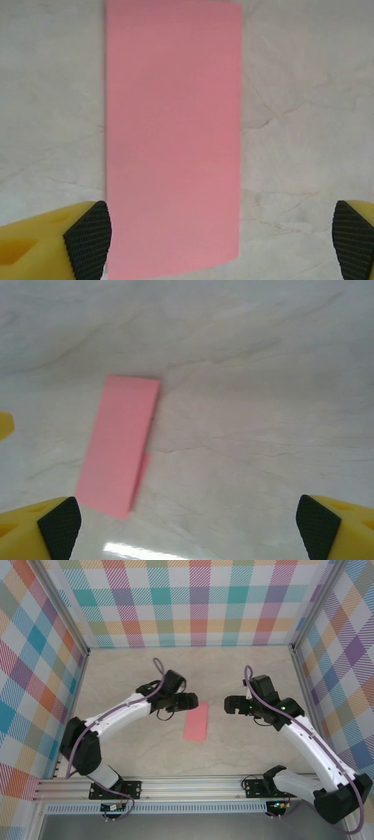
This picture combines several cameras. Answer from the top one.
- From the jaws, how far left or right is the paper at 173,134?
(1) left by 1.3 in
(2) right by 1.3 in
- (1)
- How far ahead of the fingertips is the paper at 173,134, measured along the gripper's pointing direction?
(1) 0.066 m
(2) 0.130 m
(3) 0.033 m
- (2)
